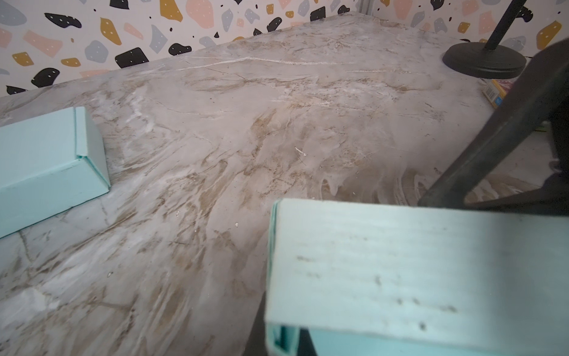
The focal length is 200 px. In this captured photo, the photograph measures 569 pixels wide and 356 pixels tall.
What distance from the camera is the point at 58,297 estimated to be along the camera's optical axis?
0.472 ft

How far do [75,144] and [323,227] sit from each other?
252mm

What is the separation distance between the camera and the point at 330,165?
22.9cm

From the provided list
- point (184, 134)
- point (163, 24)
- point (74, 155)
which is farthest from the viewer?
point (163, 24)

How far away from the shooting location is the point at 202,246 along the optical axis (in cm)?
16.9

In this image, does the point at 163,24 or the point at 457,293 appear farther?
the point at 163,24

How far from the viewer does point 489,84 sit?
0.314 m

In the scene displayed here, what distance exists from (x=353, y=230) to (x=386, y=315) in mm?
22

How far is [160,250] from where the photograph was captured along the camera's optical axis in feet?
0.547

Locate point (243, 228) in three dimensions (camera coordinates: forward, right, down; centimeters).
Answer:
(17.9, -3.7, 4.2)

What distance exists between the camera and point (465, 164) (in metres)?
0.078

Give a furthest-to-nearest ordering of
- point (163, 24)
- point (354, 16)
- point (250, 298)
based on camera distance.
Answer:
point (354, 16)
point (163, 24)
point (250, 298)

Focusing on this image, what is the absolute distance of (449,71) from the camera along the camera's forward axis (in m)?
0.371

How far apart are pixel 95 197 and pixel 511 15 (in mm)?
607

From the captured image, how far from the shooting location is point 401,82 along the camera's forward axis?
349 millimetres

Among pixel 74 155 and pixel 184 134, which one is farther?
pixel 184 134

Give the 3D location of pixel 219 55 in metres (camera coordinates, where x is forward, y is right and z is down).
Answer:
(0.442, -0.138, -0.242)

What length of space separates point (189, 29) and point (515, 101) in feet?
1.839

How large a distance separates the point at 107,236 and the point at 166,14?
1.473ft

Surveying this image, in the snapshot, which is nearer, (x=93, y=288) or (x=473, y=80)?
(x=93, y=288)

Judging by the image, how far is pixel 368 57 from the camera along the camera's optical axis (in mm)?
415

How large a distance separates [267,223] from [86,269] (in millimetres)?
149

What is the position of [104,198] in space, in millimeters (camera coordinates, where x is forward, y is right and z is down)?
(202, -183, 19)
